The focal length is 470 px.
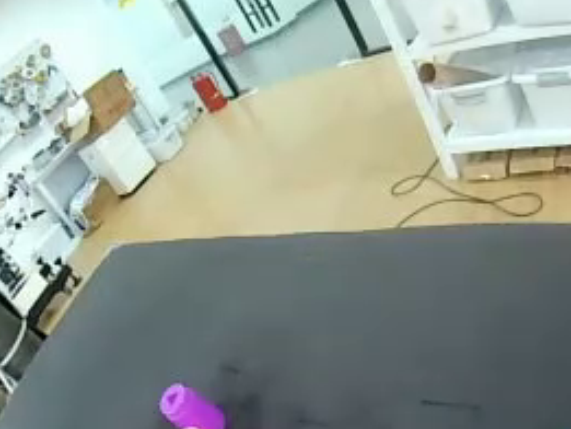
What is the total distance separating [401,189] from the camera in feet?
6.129

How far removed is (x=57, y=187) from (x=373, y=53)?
9.341ft

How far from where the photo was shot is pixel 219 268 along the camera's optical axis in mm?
597

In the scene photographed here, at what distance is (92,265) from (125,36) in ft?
9.127

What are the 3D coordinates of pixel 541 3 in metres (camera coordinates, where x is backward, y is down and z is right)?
(-1.079, -0.639, 0.672)

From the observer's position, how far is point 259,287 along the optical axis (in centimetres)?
51.5

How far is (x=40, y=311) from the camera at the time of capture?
7.848 feet

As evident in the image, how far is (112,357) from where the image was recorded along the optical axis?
58.9cm

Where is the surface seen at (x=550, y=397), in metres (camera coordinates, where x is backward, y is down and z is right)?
(-0.242, 0.115, 0.165)

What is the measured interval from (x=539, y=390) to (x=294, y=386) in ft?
0.667

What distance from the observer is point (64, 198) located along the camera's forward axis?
3731mm

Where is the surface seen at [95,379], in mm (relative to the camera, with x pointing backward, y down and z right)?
(-575, 210, -274)

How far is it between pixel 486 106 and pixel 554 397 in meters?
1.429

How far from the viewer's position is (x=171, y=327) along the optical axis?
557 millimetres

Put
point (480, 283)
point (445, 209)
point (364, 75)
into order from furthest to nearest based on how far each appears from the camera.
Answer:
point (364, 75), point (445, 209), point (480, 283)

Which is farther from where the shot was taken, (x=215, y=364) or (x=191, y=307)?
(x=191, y=307)

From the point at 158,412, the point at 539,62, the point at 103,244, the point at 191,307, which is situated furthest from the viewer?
the point at 103,244

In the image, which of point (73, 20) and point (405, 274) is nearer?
point (405, 274)

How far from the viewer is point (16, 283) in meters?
2.815

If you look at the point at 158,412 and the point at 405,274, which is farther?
the point at 158,412

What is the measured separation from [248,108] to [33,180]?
195.6 centimetres

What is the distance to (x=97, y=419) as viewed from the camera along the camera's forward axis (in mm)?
505

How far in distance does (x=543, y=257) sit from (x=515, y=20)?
3.783ft
